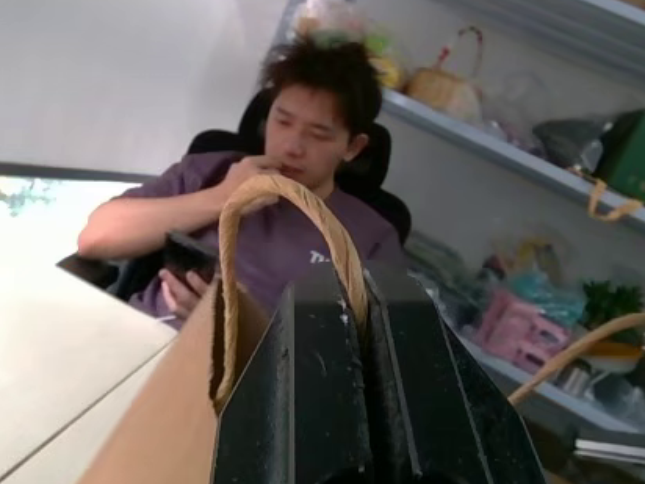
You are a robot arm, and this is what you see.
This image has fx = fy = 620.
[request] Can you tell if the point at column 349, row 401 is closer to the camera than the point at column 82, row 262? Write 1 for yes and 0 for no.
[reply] 1
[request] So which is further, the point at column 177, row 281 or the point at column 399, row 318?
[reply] The point at column 177, row 281.
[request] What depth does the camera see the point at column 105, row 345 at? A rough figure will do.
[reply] About 57 centimetres.
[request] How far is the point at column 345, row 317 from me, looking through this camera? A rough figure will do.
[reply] About 7 centimetres.
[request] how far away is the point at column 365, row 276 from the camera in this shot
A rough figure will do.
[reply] About 9 centimetres.
